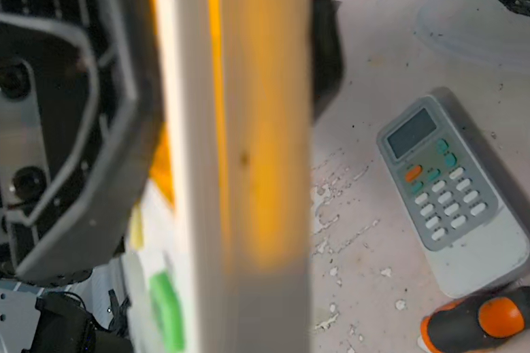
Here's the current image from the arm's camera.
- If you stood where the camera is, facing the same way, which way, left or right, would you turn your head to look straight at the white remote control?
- Right
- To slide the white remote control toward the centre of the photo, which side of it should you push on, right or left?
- Right
